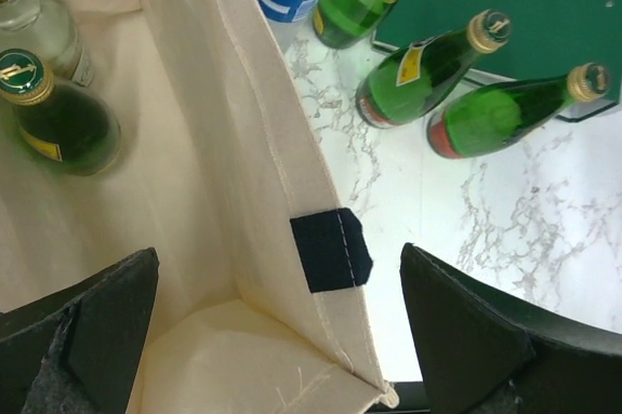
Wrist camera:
Question: how wide is the green-capped bottle near [419, 75], more than 2 cm? Answer in JSON.
Answer: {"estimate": true}

Question: Work out which of the green-capped bottle near [419, 75] and the canvas bag near [260, 369] is closer to the camera. Answer in JSON.
Answer: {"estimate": "canvas bag"}

Question: Tell me the distance between the green bottle near [495, 115] and the canvas bag near [260, 369]. (in cm) Answer in JSON.
Answer: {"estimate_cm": 31}

